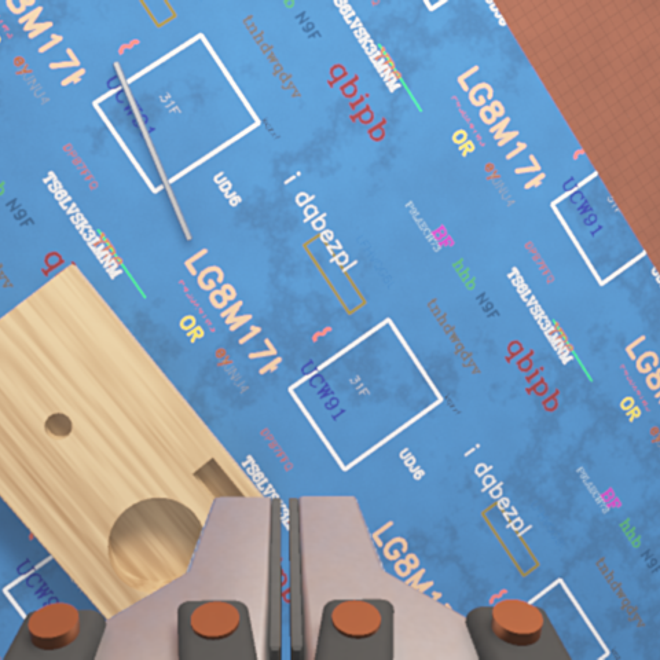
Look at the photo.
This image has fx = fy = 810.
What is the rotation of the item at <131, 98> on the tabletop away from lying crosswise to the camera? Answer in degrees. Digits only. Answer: 68
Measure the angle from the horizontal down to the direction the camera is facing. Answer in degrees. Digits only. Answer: 78
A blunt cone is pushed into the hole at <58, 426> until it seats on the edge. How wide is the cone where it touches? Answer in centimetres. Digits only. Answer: 1
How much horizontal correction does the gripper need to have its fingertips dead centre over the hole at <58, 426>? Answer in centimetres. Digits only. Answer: 6
